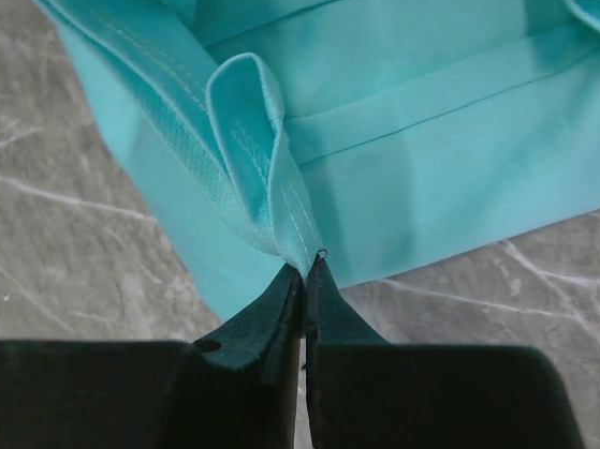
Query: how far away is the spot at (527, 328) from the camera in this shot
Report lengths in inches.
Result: 8.0 inches
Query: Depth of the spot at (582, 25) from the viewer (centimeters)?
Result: 16.0 centimeters
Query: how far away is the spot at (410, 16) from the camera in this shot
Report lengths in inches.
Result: 6.8 inches
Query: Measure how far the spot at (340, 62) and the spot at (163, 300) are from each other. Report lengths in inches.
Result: 6.7 inches
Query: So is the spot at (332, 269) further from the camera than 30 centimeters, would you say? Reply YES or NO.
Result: NO
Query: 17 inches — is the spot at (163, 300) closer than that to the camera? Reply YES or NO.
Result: YES
